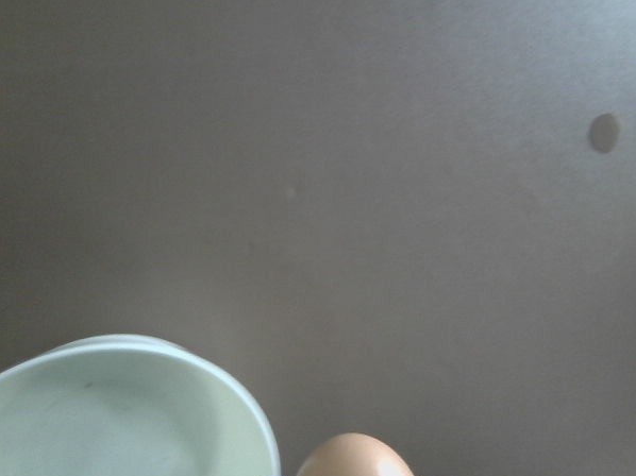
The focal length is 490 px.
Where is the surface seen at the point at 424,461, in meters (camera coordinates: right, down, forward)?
(0.057, 0.119, 0.262)

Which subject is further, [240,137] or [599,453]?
[599,453]

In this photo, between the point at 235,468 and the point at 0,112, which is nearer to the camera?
the point at 0,112

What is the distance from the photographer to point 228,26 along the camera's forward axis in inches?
7.80

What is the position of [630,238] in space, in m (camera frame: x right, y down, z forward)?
(0.188, 0.000, 0.295)

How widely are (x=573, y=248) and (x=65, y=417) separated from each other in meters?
0.267

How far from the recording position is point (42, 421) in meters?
0.191

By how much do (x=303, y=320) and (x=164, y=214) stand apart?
7.8cm

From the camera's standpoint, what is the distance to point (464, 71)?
0.239 meters

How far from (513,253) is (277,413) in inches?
5.83

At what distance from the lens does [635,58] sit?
277 millimetres

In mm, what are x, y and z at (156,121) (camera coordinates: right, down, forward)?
(-63, -45, 194)

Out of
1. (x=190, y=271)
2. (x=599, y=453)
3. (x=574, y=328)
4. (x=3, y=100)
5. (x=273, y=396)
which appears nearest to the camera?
(x=3, y=100)

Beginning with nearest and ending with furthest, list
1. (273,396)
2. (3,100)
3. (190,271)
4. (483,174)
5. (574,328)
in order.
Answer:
(3,100), (190,271), (273,396), (483,174), (574,328)

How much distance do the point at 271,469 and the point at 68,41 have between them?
7.04 inches

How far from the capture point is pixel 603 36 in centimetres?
26.7

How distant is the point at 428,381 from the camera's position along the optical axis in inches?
10.08

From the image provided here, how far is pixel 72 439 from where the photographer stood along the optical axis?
19.6cm

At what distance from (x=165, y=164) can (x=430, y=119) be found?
0.405ft

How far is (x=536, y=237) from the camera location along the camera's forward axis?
0.883 ft

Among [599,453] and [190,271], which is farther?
[599,453]

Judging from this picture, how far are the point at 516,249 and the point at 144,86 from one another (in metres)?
0.199

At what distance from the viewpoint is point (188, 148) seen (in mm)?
199
